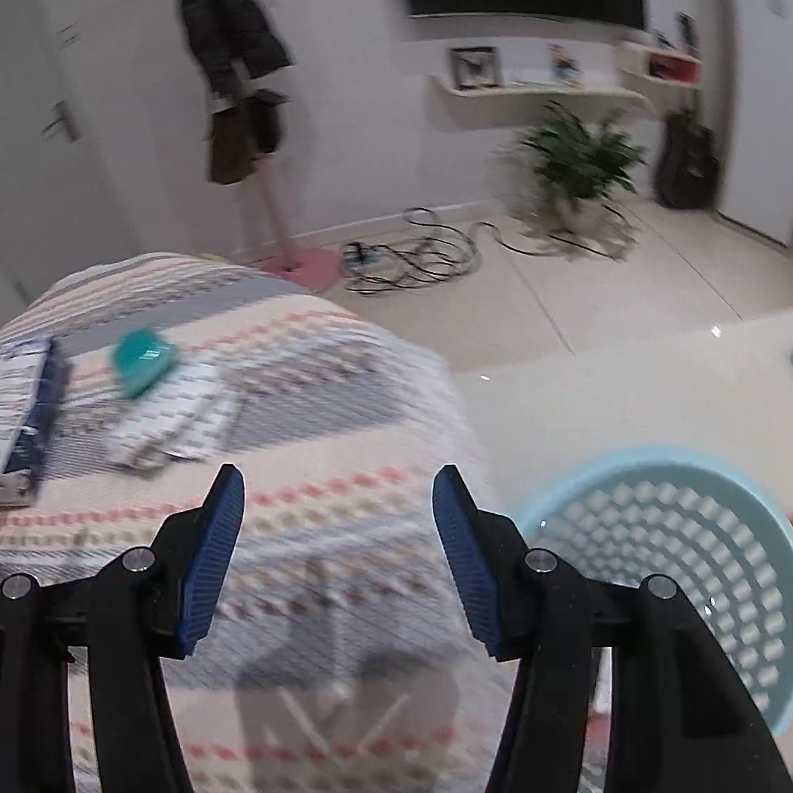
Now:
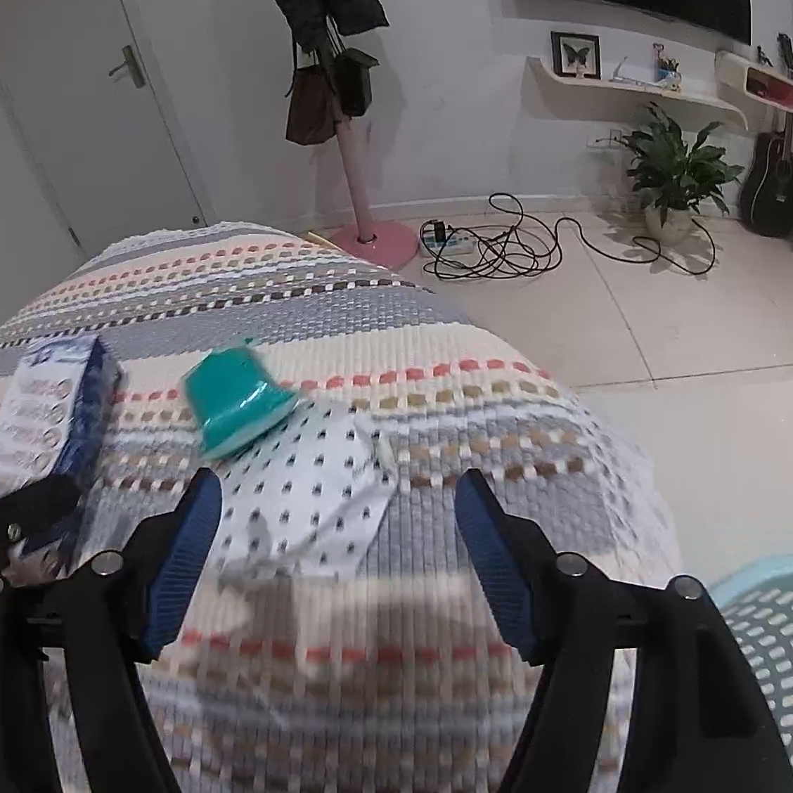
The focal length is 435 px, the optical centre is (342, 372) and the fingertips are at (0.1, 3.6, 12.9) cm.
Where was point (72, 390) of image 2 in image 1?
[35, 371]
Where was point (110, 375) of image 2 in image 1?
[61, 363]
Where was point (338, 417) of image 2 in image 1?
[202, 356]
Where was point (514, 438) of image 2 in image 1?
[325, 357]
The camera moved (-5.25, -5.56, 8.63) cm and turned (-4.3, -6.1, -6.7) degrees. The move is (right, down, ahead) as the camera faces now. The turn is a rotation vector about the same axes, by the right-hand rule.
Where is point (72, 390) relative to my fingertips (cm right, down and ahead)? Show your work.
Same point in image 1: (35, 371)
Lens distortion: too large to triangulate
Estimated depth ≈ 19.4 cm
Right of the camera ≈ -14.1 cm
Down from the camera ≈ 0.9 cm
Offset = (right, down, depth) − fingertips = (-14.1, 0.9, 19.4) − (0.1, 3.6, 12.9) = (-14.2, -2.7, 6.5) cm
Between the fingers? no
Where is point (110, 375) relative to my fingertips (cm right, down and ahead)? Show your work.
Same point in image 1: (61, 363)
Lens distortion: too large to triangulate
Estimated depth ≈ 22.9 cm
Right of the camera ≈ -13.7 cm
Down from the camera ≈ 0.1 cm
Offset = (right, down, depth) − fingertips = (-13.7, 0.1, 22.9) − (0.1, 3.6, 12.9) = (-13.8, -3.5, 10.0) cm
Between the fingers? no
